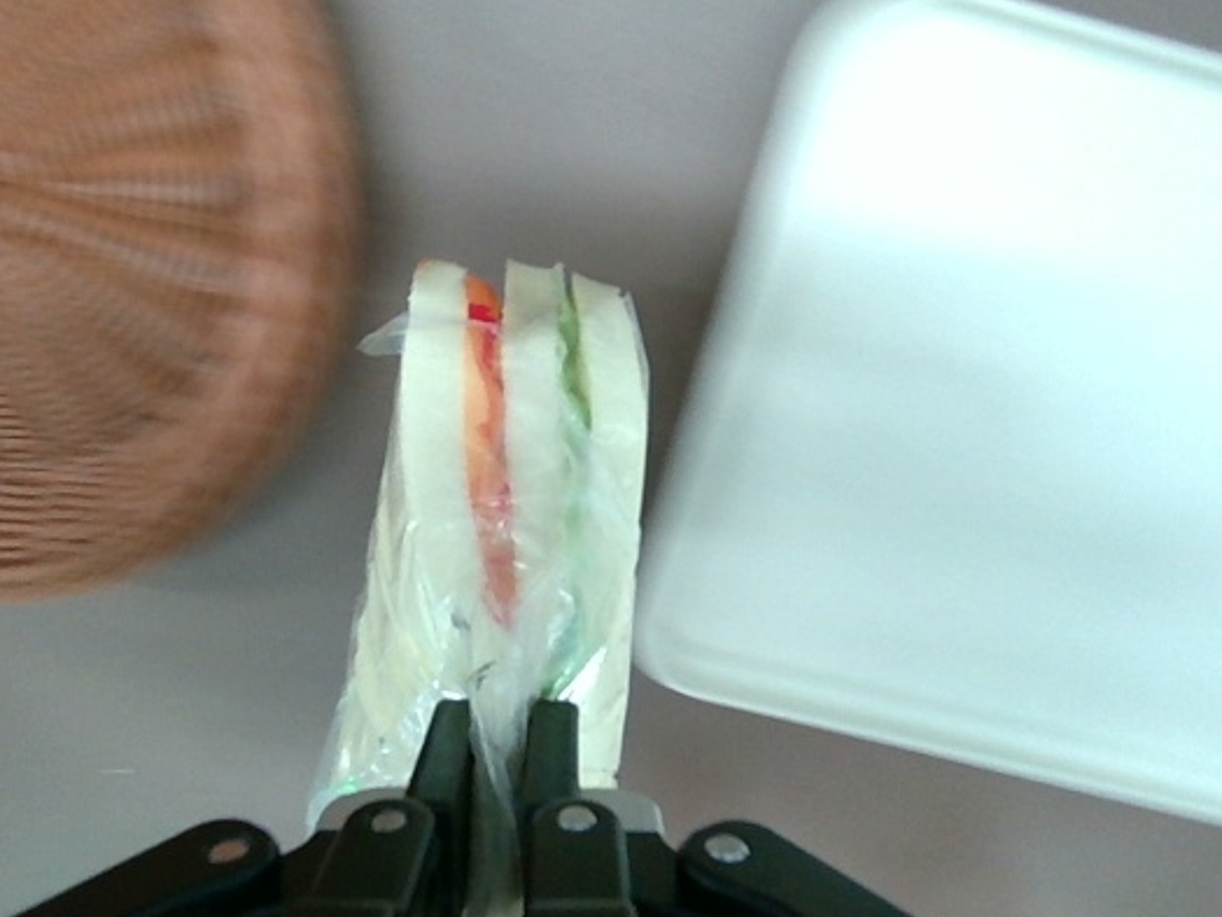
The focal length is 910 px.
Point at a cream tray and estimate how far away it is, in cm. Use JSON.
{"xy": [1038, 351], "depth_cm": 30.9}
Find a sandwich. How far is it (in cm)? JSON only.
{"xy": [502, 514], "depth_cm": 14.8}
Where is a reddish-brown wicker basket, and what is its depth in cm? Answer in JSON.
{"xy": [33, 239], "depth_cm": 30.5}
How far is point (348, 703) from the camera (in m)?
0.166
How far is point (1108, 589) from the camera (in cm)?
34.4
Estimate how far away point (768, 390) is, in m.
0.321
